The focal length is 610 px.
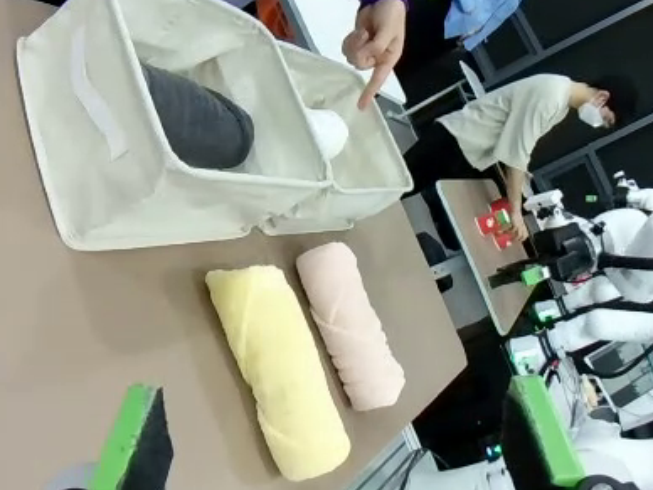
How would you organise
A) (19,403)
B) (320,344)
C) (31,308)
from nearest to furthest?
(19,403) < (31,308) < (320,344)

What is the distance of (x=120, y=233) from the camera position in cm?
50.2

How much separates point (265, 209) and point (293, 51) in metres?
0.252

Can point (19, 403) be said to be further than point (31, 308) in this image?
No

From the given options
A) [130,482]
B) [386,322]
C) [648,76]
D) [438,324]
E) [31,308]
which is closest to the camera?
[130,482]

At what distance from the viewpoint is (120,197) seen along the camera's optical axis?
18.03 inches

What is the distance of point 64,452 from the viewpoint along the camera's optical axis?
0.398 metres

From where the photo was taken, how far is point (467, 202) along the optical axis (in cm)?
223.0

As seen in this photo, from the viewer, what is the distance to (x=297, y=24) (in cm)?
127.2

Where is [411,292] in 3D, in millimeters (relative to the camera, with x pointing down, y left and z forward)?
(86, -154, 1098)

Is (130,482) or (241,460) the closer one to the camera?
(130,482)

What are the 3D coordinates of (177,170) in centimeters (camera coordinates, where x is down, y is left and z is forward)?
(-5.3, 10.8, 43.2)

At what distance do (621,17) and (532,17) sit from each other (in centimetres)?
63.7

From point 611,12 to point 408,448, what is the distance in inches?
140.72

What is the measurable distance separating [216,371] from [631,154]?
12.467ft

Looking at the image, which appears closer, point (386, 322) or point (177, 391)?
point (177, 391)

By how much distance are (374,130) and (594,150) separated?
3.329m

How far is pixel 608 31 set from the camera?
3.623 m

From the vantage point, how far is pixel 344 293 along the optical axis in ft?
2.462

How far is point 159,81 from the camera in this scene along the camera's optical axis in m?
0.547

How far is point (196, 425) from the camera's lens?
52.2 cm

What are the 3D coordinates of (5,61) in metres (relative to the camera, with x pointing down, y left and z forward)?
(-0.166, 0.293, 0.488)

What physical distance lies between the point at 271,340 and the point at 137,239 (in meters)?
0.159
